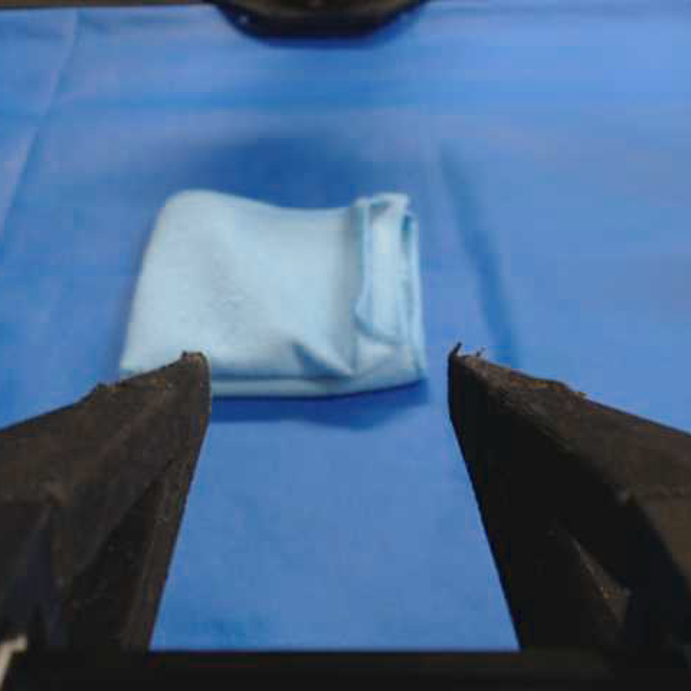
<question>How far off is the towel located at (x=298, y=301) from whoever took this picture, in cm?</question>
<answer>Somewhere near 44.8 centimeters.</answer>
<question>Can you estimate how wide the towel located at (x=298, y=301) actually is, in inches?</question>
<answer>It's about 5.7 inches across.</answer>
